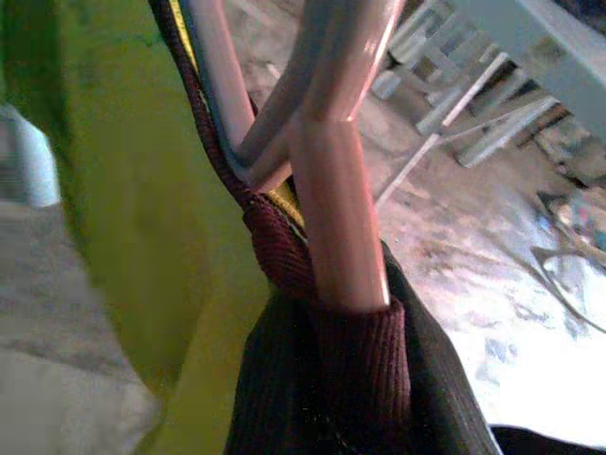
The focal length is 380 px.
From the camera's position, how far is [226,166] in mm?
75

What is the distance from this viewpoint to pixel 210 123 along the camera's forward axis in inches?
3.17

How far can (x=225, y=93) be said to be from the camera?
0.080 m

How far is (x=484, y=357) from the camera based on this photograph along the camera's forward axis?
1185 millimetres

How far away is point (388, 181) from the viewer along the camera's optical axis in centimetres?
100.9

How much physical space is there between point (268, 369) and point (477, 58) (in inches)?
39.24

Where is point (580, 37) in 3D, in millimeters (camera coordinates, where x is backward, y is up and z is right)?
(-475, 232, 349)

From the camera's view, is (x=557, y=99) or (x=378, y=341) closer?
(x=378, y=341)

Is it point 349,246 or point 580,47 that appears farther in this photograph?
point 580,47

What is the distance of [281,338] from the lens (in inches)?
2.38

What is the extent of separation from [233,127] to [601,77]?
539mm

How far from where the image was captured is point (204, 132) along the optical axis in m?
0.081

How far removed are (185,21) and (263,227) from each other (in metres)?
0.056

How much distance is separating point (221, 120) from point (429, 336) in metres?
0.057

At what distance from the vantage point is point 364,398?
5.6 centimetres

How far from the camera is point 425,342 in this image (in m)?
0.062

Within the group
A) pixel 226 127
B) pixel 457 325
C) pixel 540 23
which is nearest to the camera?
pixel 226 127

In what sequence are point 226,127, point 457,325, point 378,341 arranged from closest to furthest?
point 378,341 → point 226,127 → point 457,325

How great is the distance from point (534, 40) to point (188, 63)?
0.465 m

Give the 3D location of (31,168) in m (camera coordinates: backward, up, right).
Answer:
(-0.717, 0.103, -0.516)

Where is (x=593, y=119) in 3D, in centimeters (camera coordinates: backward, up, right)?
(-46.3, 12.5, 35.5)

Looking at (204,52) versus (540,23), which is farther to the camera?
(540,23)

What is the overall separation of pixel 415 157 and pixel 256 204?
96.3 cm
